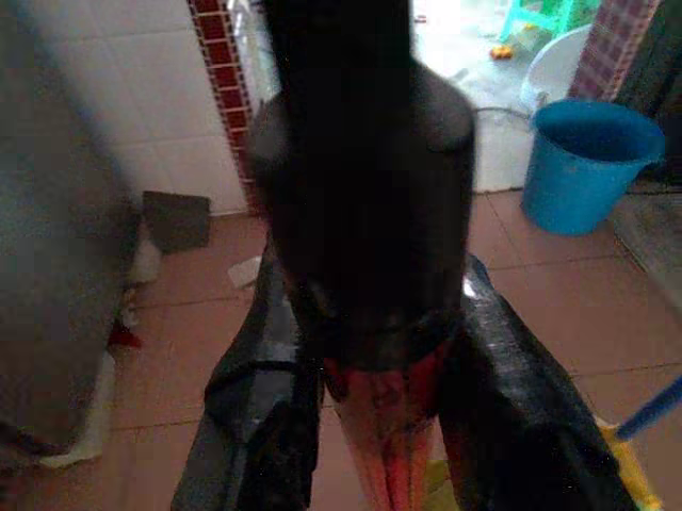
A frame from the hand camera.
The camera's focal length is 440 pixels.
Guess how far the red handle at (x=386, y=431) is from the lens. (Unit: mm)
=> Its depth is about 78 millimetres.
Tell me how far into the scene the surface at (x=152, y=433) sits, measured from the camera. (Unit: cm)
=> 81.2 centimetres from the camera.
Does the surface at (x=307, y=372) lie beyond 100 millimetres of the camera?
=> no
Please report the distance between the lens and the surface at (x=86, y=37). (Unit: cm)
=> I'd estimate 83.7 centimetres.
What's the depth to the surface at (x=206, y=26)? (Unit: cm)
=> Looks like 82.5 centimetres.
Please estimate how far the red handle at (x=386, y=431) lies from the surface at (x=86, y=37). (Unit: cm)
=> 101.4 centimetres
